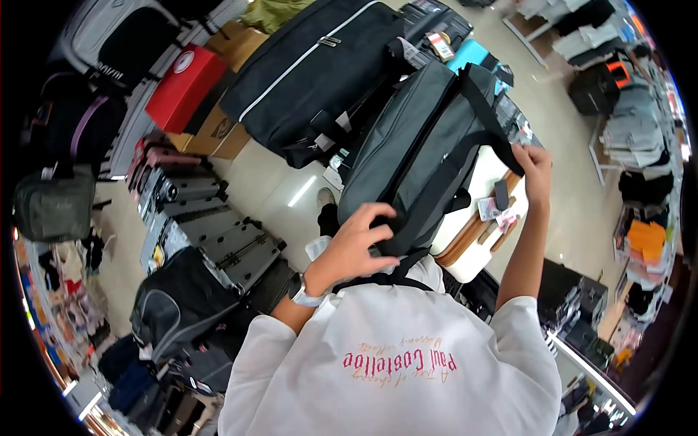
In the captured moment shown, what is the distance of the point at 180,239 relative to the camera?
68.2 centimetres

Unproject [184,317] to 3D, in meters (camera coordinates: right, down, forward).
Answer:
(-0.476, 0.292, 0.434)

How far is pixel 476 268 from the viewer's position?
65.6 cm

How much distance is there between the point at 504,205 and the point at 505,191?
0.046 metres

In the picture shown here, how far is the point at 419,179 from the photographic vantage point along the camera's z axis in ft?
1.303

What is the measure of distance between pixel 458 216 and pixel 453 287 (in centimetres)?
47.3

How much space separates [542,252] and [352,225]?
1.144ft

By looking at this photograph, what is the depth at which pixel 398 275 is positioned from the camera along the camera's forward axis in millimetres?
394

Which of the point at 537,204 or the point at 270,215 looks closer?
the point at 537,204

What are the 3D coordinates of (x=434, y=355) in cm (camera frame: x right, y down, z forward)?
(9.1, 16.7, 20.9)

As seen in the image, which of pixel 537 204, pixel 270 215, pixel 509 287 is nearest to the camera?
pixel 537 204

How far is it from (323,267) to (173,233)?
0.756 m

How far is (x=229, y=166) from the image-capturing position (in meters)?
1.251

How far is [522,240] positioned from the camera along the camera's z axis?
32.5cm

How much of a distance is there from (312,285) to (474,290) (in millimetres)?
852

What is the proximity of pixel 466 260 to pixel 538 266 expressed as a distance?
0.359 meters

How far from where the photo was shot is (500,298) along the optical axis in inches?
14.02

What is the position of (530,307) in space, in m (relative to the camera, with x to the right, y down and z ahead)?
(0.294, 0.160, 0.268)

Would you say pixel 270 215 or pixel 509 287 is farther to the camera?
pixel 270 215

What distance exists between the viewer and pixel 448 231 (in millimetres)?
673

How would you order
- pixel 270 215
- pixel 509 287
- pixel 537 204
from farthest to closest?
pixel 270 215 → pixel 509 287 → pixel 537 204

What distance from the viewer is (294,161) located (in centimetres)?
61.4
